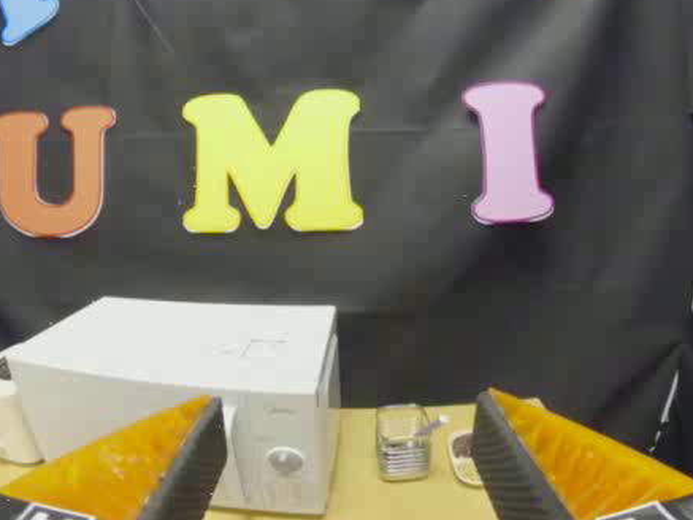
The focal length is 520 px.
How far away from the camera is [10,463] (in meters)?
0.62

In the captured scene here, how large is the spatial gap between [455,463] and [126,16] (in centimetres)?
115.1

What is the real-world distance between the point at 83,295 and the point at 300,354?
2.113 ft

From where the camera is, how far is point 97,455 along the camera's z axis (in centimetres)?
10.9

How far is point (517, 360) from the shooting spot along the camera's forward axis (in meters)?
1.02

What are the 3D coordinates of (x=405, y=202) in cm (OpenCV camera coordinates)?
(11.4, -12.6, 97.4)

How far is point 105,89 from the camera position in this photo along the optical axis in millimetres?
921

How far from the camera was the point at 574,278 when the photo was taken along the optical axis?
97.4cm

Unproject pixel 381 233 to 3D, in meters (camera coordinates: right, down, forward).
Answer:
(0.068, -0.057, 0.990)

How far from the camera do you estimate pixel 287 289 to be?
3.357 ft

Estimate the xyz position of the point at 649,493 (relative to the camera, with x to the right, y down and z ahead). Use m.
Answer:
(0.065, 0.060, 0.084)

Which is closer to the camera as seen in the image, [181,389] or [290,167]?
[181,389]

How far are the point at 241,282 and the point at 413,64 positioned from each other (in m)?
0.61

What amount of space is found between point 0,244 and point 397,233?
2.934ft

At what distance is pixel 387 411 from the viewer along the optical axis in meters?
0.79

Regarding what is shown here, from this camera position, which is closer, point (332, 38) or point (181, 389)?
point (181, 389)

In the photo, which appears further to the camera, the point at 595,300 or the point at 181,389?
the point at 595,300

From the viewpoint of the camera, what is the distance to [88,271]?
1006mm

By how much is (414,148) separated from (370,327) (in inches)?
16.32

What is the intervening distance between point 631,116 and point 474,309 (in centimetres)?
56.1

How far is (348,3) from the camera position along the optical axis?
0.90 m
